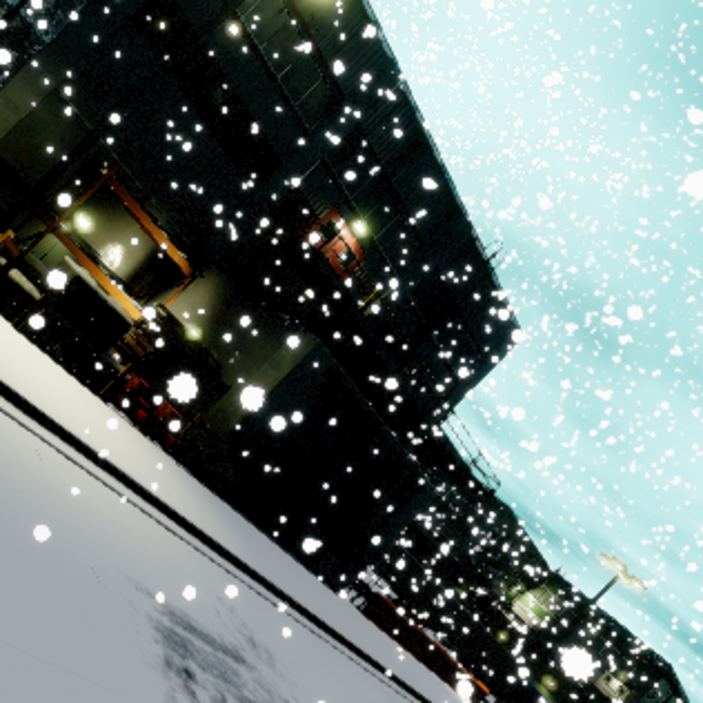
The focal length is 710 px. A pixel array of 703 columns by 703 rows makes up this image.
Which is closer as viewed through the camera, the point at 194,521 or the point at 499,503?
the point at 194,521

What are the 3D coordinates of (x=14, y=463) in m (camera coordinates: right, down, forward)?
(-4.15, 1.38, 8.23)

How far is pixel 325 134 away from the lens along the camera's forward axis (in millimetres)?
25086

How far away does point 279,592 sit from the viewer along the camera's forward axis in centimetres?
1544

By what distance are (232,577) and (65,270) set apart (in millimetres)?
7337

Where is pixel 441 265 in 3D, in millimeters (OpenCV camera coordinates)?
(3775, -3774, 32585)

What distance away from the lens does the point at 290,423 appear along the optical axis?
786 inches

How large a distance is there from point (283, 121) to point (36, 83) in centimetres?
854

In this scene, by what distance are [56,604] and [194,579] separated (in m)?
5.08

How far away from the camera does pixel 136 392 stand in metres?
16.9

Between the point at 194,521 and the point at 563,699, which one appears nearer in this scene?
the point at 194,521

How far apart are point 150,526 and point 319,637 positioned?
6.62 m

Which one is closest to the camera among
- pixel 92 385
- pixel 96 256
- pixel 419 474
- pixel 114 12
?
pixel 92 385

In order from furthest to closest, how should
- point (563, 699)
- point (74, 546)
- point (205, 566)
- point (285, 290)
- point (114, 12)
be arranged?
1. point (563, 699)
2. point (285, 290)
3. point (114, 12)
4. point (205, 566)
5. point (74, 546)

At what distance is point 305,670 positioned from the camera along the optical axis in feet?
41.1

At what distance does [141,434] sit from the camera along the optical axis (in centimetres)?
1667

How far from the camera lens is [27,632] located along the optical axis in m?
5.33

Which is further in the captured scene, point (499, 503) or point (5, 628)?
point (499, 503)

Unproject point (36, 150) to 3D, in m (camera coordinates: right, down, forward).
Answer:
(-9.46, -6.02, 20.30)

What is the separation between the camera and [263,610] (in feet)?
44.6

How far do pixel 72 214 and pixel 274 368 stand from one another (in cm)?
870

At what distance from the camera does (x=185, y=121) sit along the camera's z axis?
22758 mm

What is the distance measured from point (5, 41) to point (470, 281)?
21.7 meters
